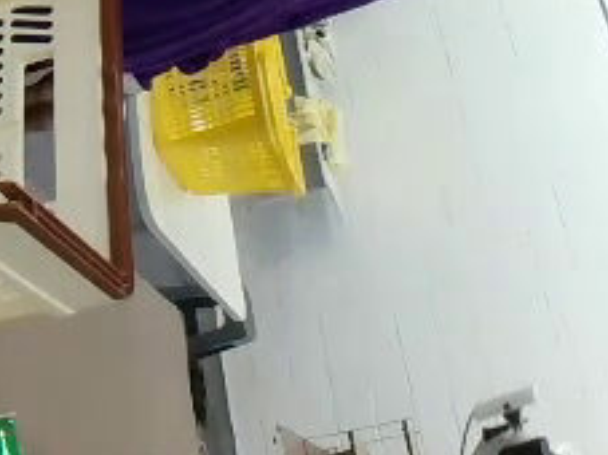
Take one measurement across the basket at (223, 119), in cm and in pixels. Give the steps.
True size ≈ 20.5 cm
Opposite edges: (157, 138), (289, 116)
Apparent size = √((289 − 157)² + (138 − 116)²) = 134 px
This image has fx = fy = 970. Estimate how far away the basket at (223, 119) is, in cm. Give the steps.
Depth = focal length × true size / apparent size = 970 × 20.5 / 134 = 148.4 cm
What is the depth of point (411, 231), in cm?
477.6
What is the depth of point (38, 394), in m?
0.838
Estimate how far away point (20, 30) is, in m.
0.616
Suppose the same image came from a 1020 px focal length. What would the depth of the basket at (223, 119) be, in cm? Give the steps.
Depth = focal length × true size / apparent size = 1020 × 20.5 / 134 = 156.0 cm
